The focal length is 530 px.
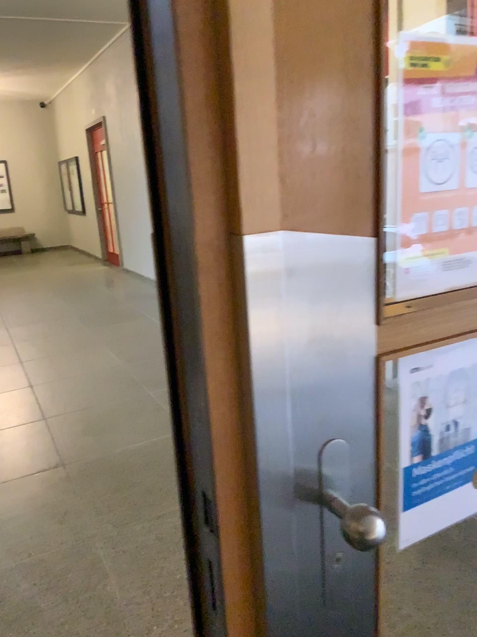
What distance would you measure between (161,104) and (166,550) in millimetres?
1955

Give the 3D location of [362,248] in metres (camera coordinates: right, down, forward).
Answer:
(0.14, -0.07, 0.59)

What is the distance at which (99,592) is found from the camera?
186cm

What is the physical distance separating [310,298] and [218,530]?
280 millimetres

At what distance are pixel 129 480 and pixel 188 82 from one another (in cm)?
237

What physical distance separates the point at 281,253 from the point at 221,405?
0.55ft

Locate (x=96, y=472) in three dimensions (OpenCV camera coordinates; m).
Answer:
(-0.70, 0.80, 2.64)

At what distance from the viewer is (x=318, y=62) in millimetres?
523

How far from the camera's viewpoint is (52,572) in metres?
1.98

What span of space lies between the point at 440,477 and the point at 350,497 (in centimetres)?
20

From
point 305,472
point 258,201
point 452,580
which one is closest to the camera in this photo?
point 258,201

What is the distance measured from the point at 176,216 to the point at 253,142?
102mm

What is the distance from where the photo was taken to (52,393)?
12.3 feet

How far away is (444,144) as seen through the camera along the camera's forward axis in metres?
0.66

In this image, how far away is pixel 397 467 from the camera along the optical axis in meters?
0.72

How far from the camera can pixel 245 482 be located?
575mm

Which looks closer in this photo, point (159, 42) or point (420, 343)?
point (159, 42)

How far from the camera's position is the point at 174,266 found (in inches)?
21.0

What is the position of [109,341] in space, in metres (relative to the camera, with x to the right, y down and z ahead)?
(-1.17, 0.27, 4.82)

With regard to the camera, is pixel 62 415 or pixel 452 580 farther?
pixel 62 415

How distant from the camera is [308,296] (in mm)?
576

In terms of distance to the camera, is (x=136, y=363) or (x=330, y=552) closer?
(x=330, y=552)

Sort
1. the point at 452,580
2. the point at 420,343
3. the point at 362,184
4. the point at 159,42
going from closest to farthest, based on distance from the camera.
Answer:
1. the point at 159,42
2. the point at 362,184
3. the point at 420,343
4. the point at 452,580
